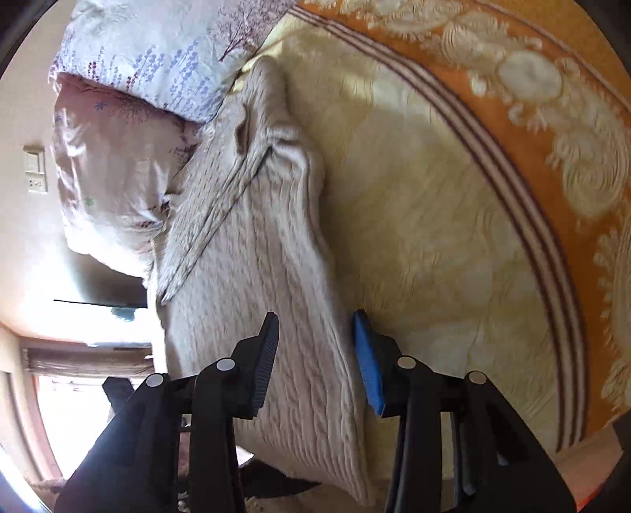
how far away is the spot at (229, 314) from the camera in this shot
The distance from the camera to the spot at (229, 314) is 208 mm.
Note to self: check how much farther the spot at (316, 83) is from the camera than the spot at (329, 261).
The spot at (316, 83) is more remote from the camera than the spot at (329, 261) by 34 mm.
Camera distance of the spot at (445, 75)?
The distance from the camera to the spot at (445, 75) is 88 mm.
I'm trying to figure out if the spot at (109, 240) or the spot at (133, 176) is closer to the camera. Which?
Between the spot at (109, 240) and the spot at (133, 176), the one more in the foreground is the spot at (133, 176).
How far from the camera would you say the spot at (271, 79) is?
The spot at (271, 79) appears at a camera distance of 183 mm.
